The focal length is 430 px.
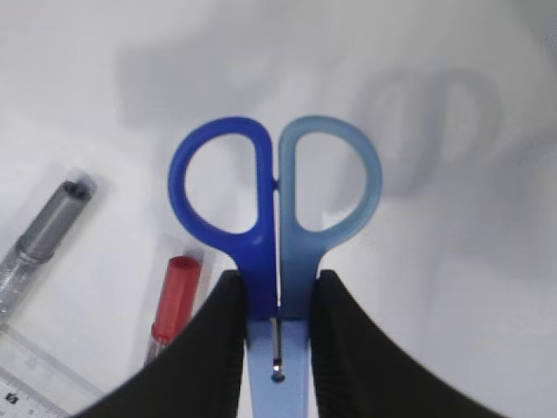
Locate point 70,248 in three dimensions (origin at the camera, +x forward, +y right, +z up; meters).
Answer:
(0.166, -0.081, -0.022)

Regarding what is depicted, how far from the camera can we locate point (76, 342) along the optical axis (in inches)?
7.10

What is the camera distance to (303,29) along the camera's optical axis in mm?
132

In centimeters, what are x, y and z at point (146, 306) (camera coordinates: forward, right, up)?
(17.1, -5.3, -4.5)

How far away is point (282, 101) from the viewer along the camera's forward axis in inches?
5.51

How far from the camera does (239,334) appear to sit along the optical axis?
98mm

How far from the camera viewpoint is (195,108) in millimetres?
143

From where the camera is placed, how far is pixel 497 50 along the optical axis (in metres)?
0.13

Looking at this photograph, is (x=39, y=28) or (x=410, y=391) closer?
(x=410, y=391)

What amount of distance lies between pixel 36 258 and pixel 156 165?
61 mm

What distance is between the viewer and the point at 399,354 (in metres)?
0.08

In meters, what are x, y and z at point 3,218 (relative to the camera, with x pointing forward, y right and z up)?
(0.163, -0.105, -0.010)

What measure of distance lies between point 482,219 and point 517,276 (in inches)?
1.03

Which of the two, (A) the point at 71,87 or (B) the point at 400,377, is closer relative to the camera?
(B) the point at 400,377

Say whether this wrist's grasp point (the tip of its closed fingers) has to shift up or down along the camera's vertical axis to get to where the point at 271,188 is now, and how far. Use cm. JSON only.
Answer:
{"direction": "up", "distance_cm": 2.6}

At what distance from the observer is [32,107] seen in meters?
0.15

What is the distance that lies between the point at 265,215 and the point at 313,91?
0.168ft

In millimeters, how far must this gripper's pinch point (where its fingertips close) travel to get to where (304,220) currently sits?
37

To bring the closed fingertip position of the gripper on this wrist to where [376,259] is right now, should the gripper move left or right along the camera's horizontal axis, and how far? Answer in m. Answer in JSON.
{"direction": "right", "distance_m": 0.036}

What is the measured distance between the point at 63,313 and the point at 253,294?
0.349ft

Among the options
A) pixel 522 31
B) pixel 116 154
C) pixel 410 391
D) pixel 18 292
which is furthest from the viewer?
pixel 18 292

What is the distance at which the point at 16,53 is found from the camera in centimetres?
14.2

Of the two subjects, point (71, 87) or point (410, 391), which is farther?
point (71, 87)

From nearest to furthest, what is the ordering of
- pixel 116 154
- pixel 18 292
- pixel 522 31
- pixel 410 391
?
1. pixel 410 391
2. pixel 522 31
3. pixel 116 154
4. pixel 18 292

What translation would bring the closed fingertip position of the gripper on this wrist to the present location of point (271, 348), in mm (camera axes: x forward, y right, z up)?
(-2, -1, -18)

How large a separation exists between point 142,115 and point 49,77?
3.3cm
